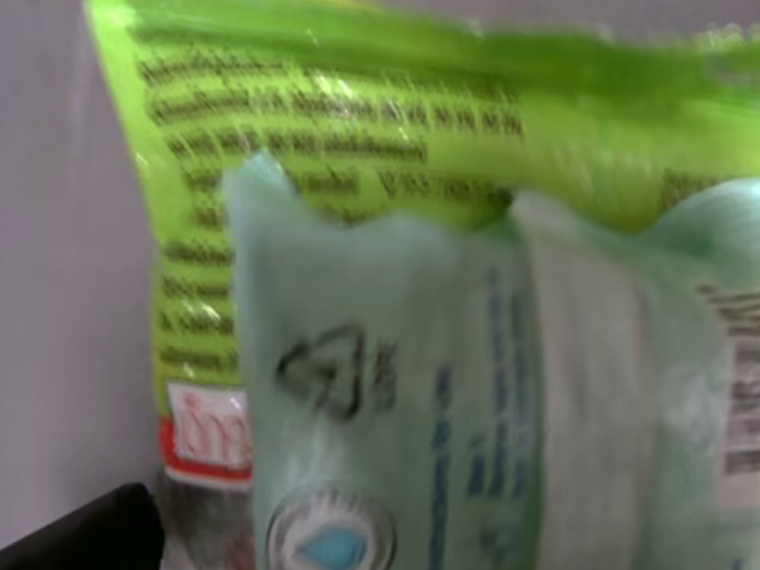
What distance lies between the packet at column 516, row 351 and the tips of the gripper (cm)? About 3.7 cm
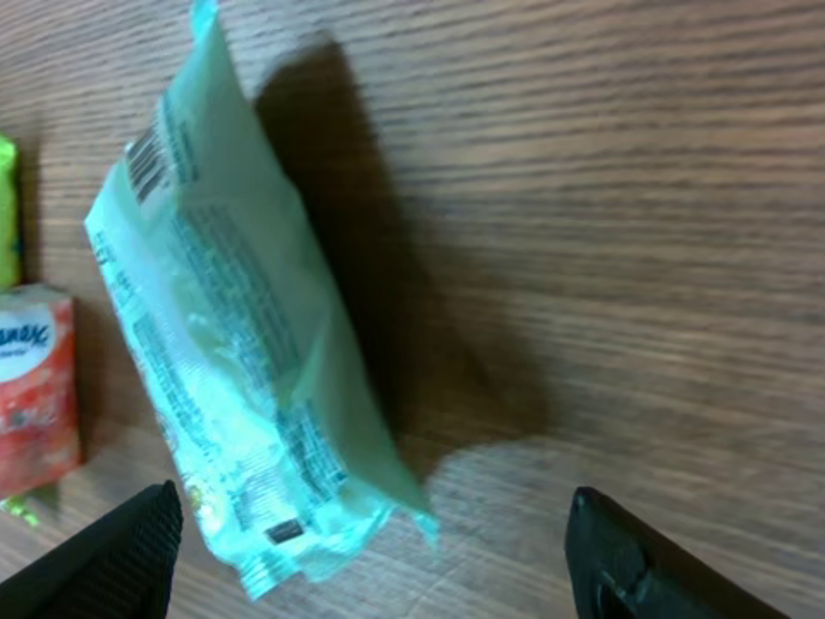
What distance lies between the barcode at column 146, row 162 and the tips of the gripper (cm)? About 8.7 cm
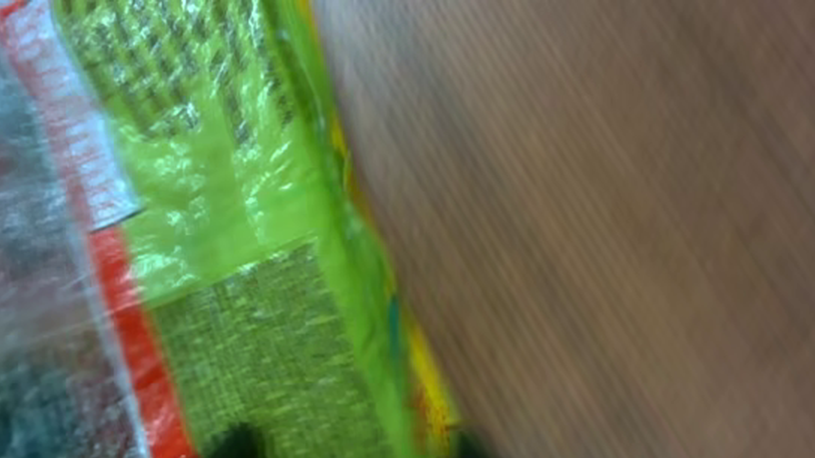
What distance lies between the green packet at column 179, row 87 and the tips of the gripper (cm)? About 7.8 cm
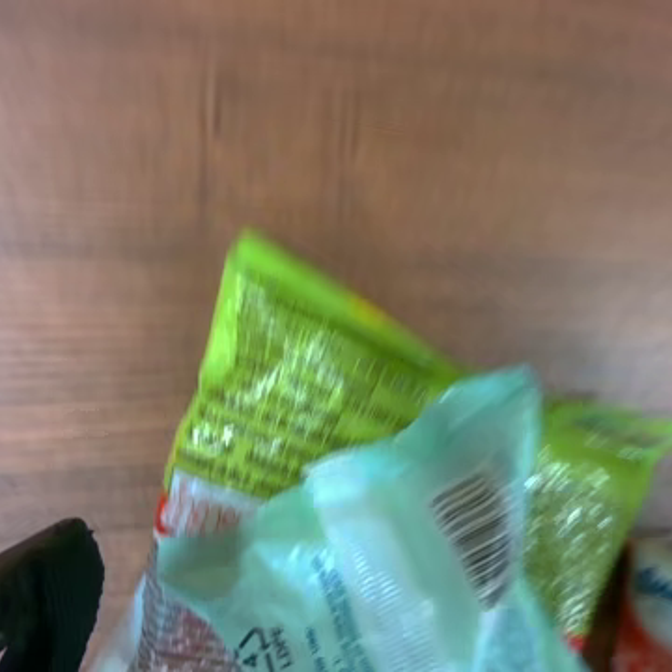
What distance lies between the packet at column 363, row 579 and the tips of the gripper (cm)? About 3.0 cm
